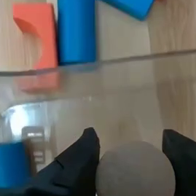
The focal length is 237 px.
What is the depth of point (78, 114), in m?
0.197
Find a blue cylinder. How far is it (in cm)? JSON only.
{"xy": [76, 21], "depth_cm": 17.2}
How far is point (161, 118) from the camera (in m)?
0.207
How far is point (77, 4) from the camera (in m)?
0.173
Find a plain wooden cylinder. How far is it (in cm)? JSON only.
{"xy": [135, 181], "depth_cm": 8.6}
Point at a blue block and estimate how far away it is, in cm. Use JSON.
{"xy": [3, 165], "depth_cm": 15.9}
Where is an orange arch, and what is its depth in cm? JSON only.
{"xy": [37, 29], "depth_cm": 16.6}
